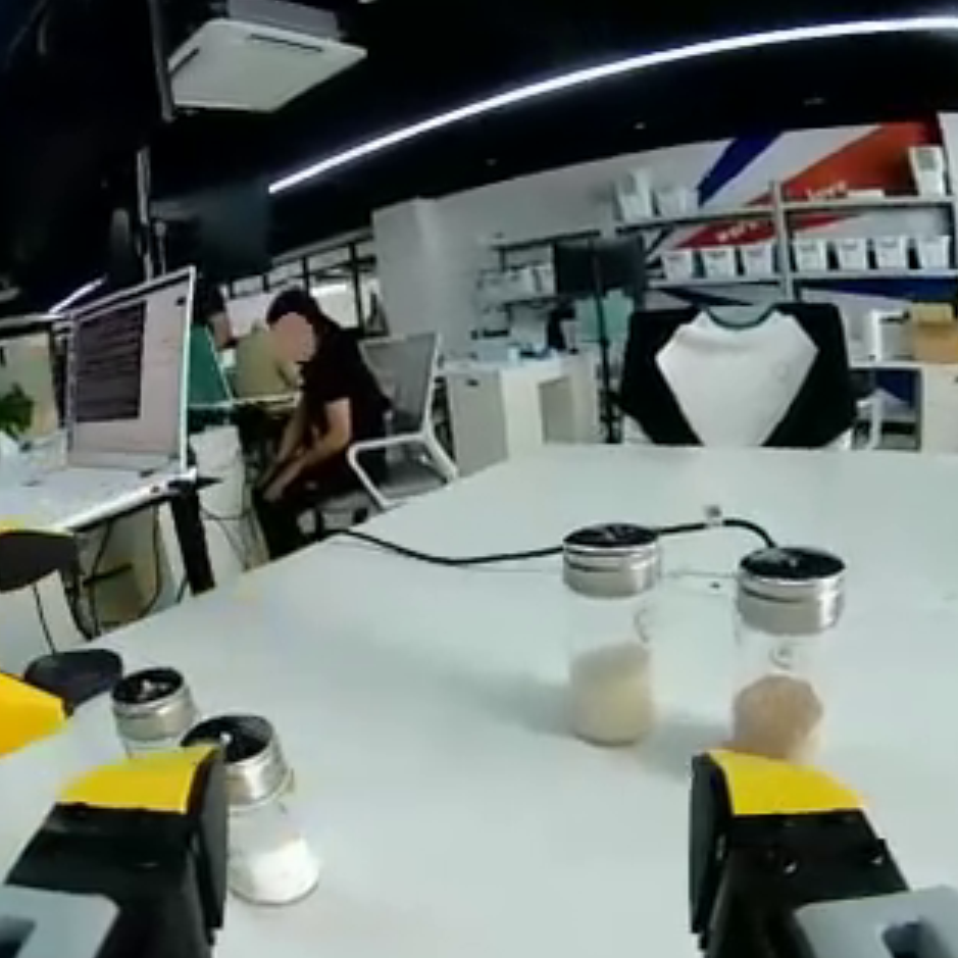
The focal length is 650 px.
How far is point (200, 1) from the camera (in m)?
2.179
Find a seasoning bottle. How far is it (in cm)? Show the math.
Position in the image: (610, 564)
Endpoints: (567, 633), (650, 633)
Size in pixels = 650 - 567 = 83 px
Physical size: about 4.5 cm
Distance from the camera = focal length * physical size / size in pixels = 650 * 4.5 / 83 = 35.2 cm
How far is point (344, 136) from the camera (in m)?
4.362
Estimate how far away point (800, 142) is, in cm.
408.6
